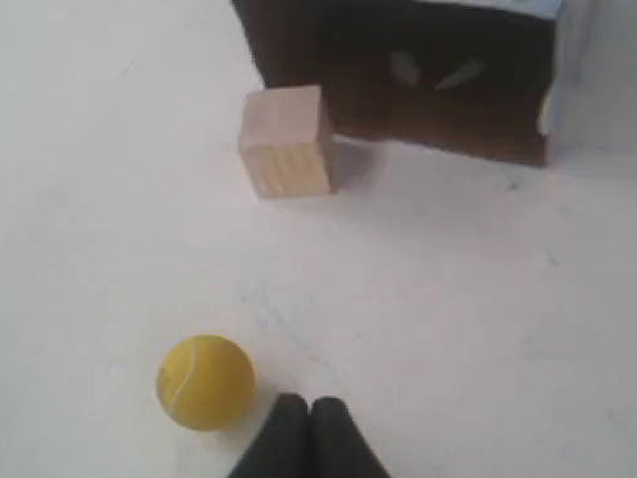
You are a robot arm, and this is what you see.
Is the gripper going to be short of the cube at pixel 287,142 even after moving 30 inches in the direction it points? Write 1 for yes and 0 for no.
0
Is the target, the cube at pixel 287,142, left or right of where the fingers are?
left
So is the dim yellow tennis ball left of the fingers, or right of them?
left
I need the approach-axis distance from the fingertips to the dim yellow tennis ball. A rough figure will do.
8 inches
